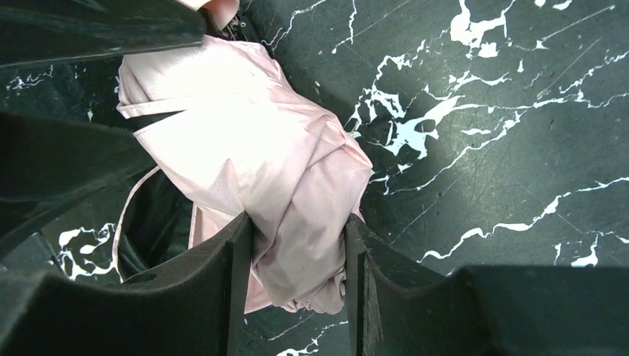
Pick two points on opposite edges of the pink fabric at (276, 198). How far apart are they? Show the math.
True size ≈ 13.1 cm
Opposite edges: (198, 48), (336, 312)
Size in pixels = sqrt((336 - 198)^2 + (312 - 48)^2) = 298 px
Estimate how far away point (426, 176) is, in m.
0.160
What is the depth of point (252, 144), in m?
0.127
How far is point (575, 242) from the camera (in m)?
0.149
